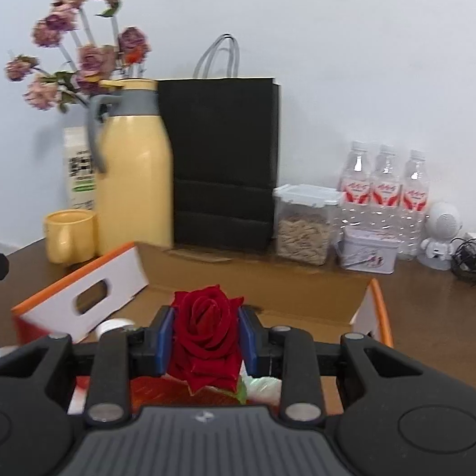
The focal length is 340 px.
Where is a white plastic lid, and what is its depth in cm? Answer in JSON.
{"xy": [314, 196], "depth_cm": 56.2}
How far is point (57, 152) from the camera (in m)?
0.876
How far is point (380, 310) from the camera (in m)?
0.298
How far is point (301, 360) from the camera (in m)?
0.079
